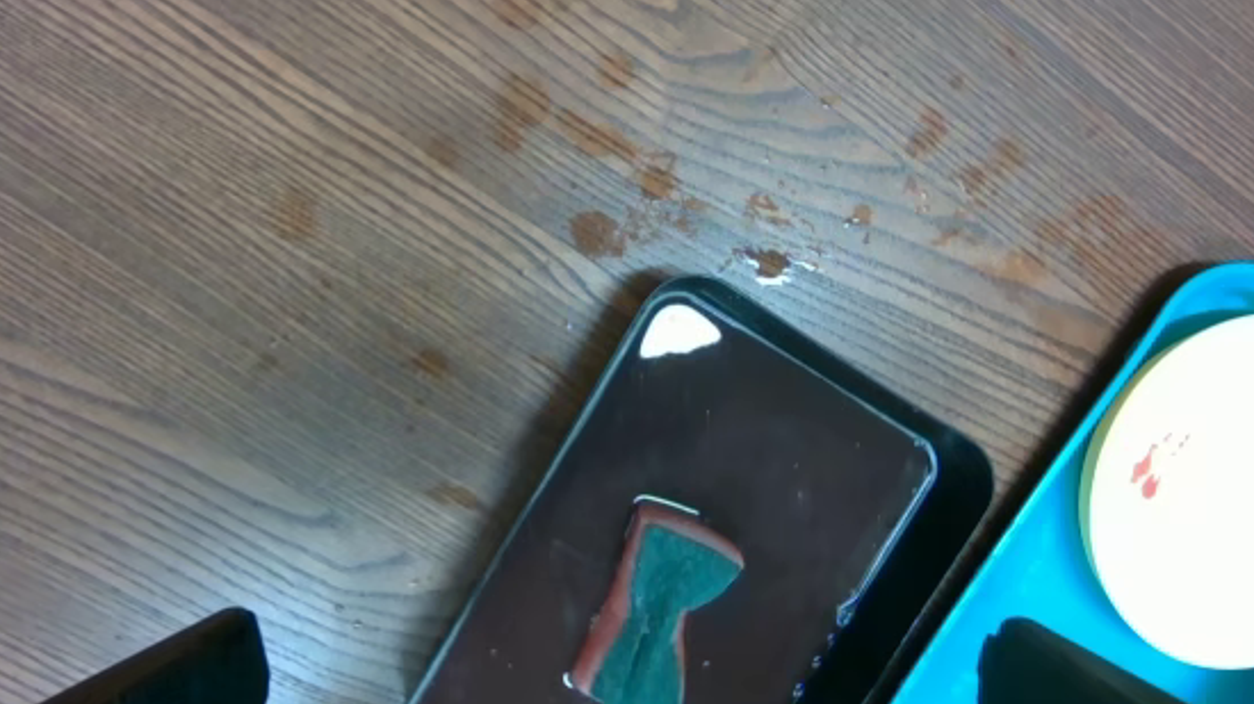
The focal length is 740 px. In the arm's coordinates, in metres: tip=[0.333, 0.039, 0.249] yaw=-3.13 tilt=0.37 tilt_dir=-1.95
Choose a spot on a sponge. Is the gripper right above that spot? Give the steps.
Sponge: pixel (680, 568)
Going straight down, the gripper lands at: (542, 399)
Gap right in the picture ≈ 0.062 m
Gap up in the picture ≈ -0.077 m
Picture right, in the arm's axes = (cos(yaw), sin(yaw)) = (cos(-3.13), sin(-3.13)) = (-1.000, -0.012)
Picture up, in the arm's axes = (-sin(yaw), cos(yaw)) = (0.012, -1.000)
Move = gap right × picture right + gap up × picture up = 0.062 × (-1.000, -0.012) + (-0.077) × (0.012, -1.000) = (-0.063, 0.076) m
Goal = tip + move = (0.333, 0.039) + (-0.063, 0.076) = (0.270, 0.115) m
Length of the move = √((-0.063)² + 0.076²) = 0.099 m
Lined up (within 0.02 m)? 0.099 ≥ 0.02, so no
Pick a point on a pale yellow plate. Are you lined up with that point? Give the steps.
Pale yellow plate: pixel (1218, 468)
Going straight down, the gripper lands at: (542, 399)
Gap right in the picture ≈ 0.358 m
Gap up in the picture ≈ -0.040 m
Picture right, in the arm's axes = (cos(yaw), sin(yaw)) = (cos(-3.13), sin(-3.13)) = (-1.000, -0.012)
Picture up, in the arm's axes = (-sin(yaw), cos(yaw)) = (0.012, -1.000)
Move = gap right × picture right + gap up × picture up = 0.358 × (-1.000, -0.012) + (-0.040) × (0.012, -1.000) = (-0.358, 0.036) m
Goal = tip + move = (0.333, 0.039) + (-0.358, 0.036) = (-0.025, 0.075) m
Length of the move = √((-0.358)² + 0.036²) = 0.360 m
Lined up (within 0.02 m)? 0.360 ≥ 0.02, so no
